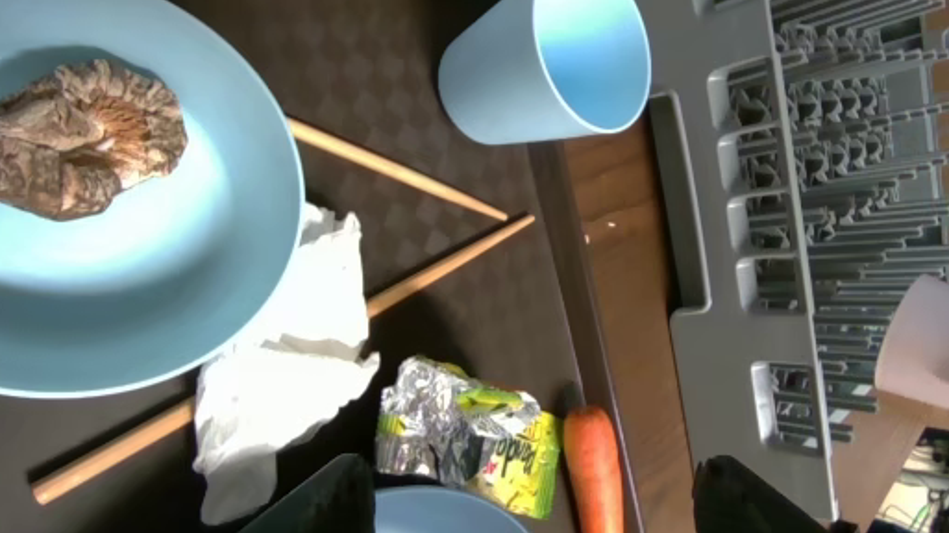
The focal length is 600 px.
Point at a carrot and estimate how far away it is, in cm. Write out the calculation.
Location: (591, 437)
Edge pixels: (578, 510), (622, 503)
Size in pixels = √((622 - 578)² + (510 - 503)²) = 45 px
Physical size ≈ 2.6 cm
Distance = focal length × physical size / size in pixels = 600 × 2.6 / 45 = 34.7 cm
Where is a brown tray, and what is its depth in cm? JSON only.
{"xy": [339, 13], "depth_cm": 26.9}
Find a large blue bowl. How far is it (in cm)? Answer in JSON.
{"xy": [93, 302], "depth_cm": 19.8}
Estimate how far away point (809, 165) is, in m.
0.570
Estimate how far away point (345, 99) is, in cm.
27.0
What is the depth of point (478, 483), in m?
0.291
